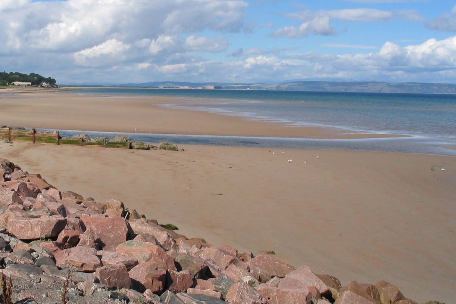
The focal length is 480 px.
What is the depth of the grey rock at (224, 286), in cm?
617.6
